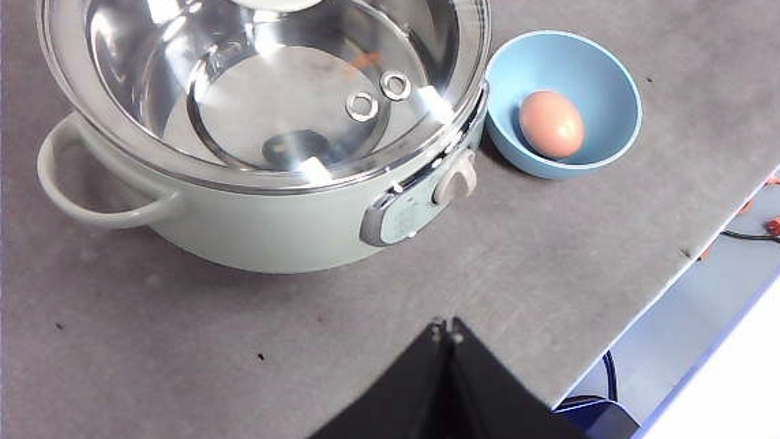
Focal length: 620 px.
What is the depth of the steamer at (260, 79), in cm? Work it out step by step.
Real size ≈ 22.4 cm
Edge pixels: (55, 79), (486, 79)
Size in pixels = 486 − 55 = 431 px
Distance = focal length × real size / size in pixels = 620 × 22.4 / 431 = 32.2 cm
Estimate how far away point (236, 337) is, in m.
0.405
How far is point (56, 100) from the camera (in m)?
0.457
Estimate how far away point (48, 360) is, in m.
0.383
